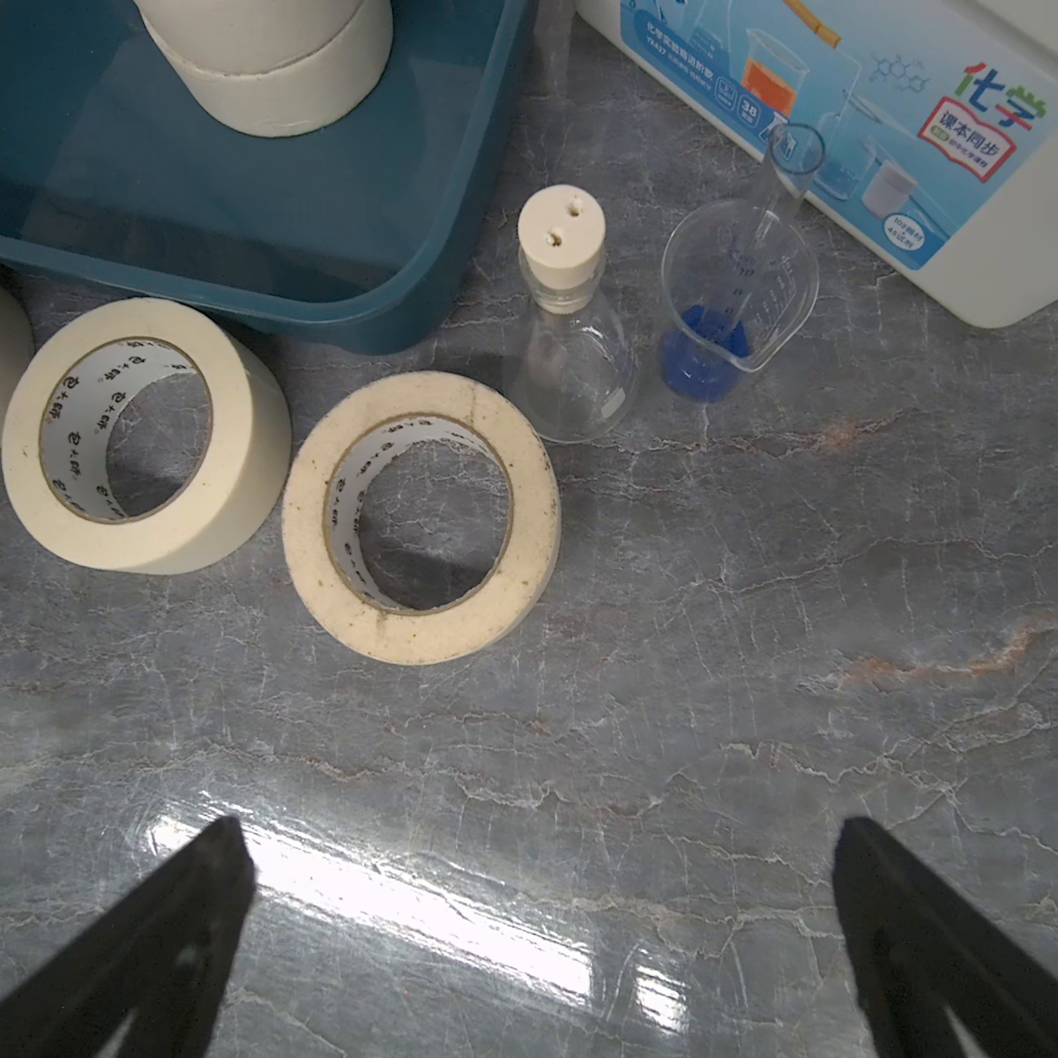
I'm curious how wide the art tape roll at (426,406) is. Report lengths in inches.
Answer: 4.6
What's the range from the camera to the art tape roll at (426,406) (inches)?
Answer: 10.2
